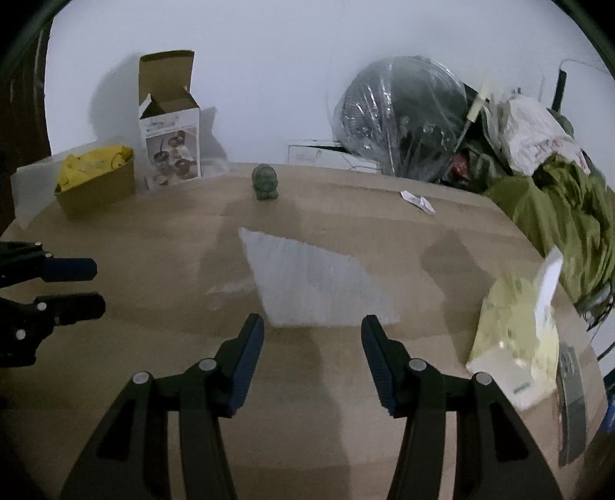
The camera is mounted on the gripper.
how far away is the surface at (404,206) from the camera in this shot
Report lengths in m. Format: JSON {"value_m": 0.349}
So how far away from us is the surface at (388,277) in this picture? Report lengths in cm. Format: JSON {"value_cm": 23.0}
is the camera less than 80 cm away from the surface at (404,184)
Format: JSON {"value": true}
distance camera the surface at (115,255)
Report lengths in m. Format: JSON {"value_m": 0.201}
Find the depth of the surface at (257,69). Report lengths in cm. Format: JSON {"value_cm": 45.1}
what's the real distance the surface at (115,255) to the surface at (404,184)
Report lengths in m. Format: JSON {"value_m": 0.481}
